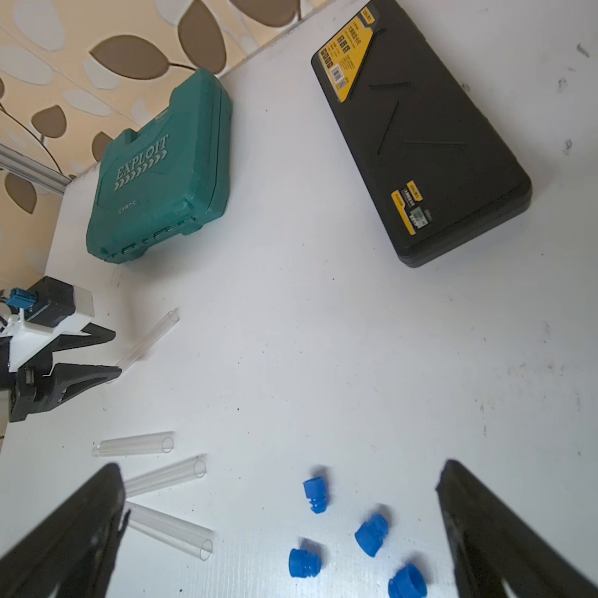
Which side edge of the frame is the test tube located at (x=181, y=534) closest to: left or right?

left

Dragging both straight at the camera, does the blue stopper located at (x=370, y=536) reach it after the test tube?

no

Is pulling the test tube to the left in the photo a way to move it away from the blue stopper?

yes

